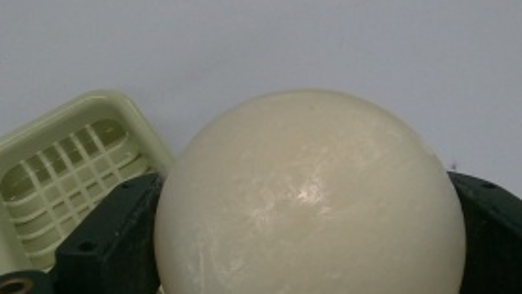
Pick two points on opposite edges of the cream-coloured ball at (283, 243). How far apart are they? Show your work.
True size ≈ 6.1 cm
Opposite edges: (155, 243), (464, 243)
Size in the image = 464 − 155 = 309 px
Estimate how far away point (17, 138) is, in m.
0.19
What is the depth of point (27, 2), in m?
0.28
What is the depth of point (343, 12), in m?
0.27
